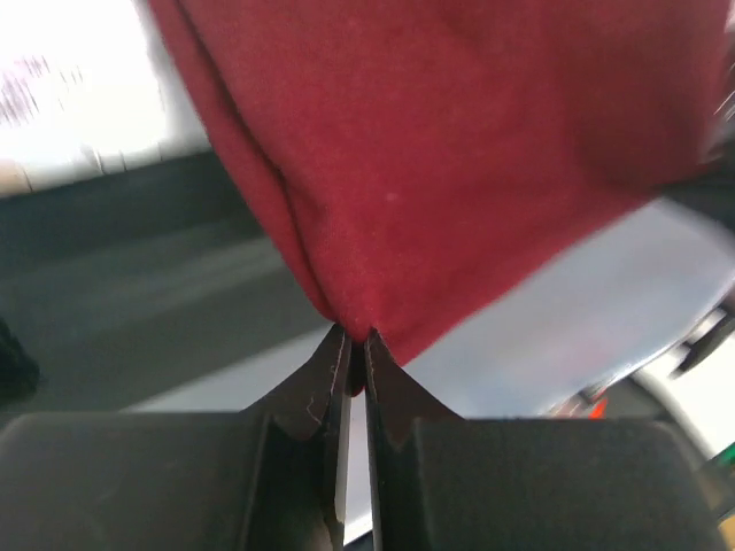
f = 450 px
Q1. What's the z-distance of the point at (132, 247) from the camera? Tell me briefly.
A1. It's roughly 16.6 centimeters from the lens.

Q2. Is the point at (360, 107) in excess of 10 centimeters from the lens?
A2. Yes

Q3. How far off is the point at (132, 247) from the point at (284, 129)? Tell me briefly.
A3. Roughly 7.4 centimeters.

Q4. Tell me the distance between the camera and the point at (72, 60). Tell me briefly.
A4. It's 12.0 centimeters away.

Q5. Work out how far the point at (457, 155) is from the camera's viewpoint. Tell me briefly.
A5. That's 18.4 centimeters.

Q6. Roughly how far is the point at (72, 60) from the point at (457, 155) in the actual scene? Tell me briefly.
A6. I get 13.4 centimeters.

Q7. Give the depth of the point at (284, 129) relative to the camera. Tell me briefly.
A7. About 14.3 centimeters.

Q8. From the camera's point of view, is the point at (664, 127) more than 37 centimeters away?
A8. No

